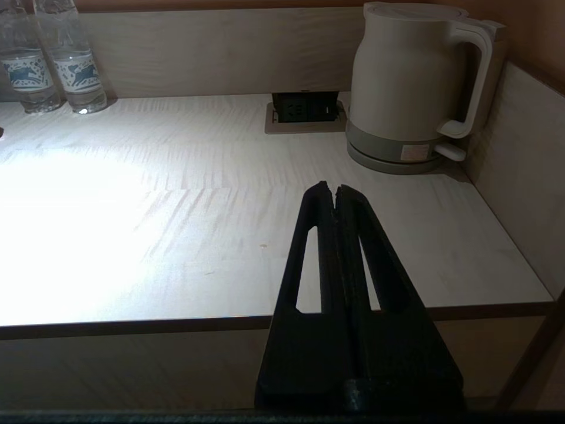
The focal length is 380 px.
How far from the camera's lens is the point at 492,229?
410 mm

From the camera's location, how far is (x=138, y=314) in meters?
0.343

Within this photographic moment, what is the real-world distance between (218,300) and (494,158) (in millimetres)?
338

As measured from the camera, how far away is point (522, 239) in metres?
0.379

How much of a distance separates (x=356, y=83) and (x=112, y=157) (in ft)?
1.186

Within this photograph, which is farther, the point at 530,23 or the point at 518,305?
the point at 530,23

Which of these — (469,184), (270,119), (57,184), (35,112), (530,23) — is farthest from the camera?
(35,112)

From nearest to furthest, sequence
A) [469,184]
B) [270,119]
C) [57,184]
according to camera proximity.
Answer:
[469,184] < [57,184] < [270,119]

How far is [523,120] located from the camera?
36.4 cm

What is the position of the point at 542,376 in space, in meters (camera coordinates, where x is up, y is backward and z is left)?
(-0.173, -0.380, -0.273)

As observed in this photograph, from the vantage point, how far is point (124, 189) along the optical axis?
50.0 centimetres

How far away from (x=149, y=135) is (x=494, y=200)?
506 mm

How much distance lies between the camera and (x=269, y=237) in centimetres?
41.7

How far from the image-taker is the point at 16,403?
0.408 metres

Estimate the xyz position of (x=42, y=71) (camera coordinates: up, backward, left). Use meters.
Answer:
(0.241, -0.681, 0.411)

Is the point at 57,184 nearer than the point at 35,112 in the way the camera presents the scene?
Yes

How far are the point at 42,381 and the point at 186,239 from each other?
0.191m

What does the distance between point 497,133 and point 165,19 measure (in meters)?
0.560

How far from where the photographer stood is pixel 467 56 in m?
0.432

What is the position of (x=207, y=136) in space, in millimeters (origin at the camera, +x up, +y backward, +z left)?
(119, -609, 116)

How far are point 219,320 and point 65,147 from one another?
1.392 ft

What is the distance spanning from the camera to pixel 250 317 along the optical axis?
33.6 cm

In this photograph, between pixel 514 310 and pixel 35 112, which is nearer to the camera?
pixel 514 310
